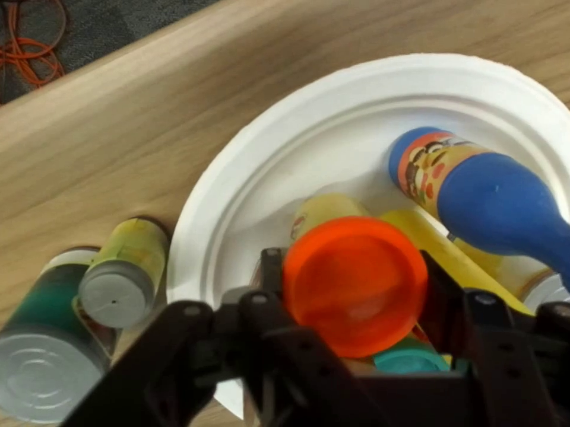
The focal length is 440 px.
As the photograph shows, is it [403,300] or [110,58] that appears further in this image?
[110,58]

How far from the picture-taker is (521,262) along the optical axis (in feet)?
0.58

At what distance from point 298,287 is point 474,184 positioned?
6.8 centimetres

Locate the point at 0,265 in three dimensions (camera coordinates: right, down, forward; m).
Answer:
(-0.140, 0.026, 0.208)

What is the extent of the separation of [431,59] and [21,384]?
20.0 cm

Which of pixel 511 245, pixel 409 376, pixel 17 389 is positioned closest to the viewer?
pixel 409 376

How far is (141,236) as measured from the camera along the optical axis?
7.34 inches

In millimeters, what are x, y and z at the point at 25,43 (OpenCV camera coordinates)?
(-673, -442, 1106)

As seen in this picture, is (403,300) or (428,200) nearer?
(403,300)

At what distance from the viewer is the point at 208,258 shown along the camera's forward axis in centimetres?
20.1

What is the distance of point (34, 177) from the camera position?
194 mm

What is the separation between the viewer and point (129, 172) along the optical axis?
198 mm

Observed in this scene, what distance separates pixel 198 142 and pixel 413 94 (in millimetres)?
94

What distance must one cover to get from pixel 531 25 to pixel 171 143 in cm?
16.6

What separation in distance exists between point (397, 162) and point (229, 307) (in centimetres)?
10.9

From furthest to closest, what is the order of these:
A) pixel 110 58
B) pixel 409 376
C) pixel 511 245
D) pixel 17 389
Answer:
pixel 110 58 → pixel 17 389 → pixel 511 245 → pixel 409 376

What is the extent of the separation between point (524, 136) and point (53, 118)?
8.16 inches

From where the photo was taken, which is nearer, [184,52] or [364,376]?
[364,376]

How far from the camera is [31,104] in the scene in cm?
18.2

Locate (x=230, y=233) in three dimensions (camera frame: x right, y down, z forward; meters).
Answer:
(-0.026, 0.009, 0.204)

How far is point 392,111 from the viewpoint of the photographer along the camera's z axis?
0.618ft

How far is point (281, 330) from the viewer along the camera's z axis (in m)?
0.10

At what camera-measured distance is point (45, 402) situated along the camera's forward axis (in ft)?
0.53
